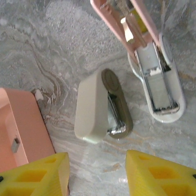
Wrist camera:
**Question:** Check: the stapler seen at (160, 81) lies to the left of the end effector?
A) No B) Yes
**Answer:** A)

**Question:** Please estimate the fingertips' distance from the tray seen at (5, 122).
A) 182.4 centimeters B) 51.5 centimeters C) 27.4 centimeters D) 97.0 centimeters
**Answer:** C)

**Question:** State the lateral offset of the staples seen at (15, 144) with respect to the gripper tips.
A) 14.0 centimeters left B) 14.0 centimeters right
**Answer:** A)

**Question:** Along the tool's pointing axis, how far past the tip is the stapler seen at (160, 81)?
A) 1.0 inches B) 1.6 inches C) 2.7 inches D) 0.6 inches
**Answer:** B)

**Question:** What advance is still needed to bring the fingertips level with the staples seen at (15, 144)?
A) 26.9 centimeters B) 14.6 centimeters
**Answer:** B)

